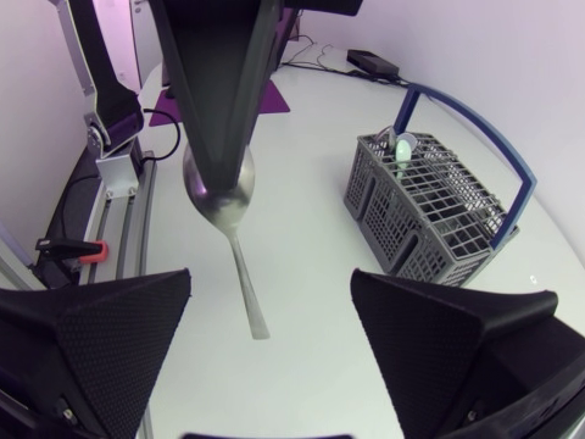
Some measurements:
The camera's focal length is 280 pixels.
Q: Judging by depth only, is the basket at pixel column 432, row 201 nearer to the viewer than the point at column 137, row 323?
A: no
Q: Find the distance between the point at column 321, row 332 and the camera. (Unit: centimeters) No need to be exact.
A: 30 cm
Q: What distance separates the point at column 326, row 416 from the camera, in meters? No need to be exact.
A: 0.23 m
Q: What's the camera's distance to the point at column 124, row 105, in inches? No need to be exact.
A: 12 in
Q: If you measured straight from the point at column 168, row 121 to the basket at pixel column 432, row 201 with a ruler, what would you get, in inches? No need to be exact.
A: 23 in
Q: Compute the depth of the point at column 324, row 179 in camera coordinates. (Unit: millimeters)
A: 481 mm
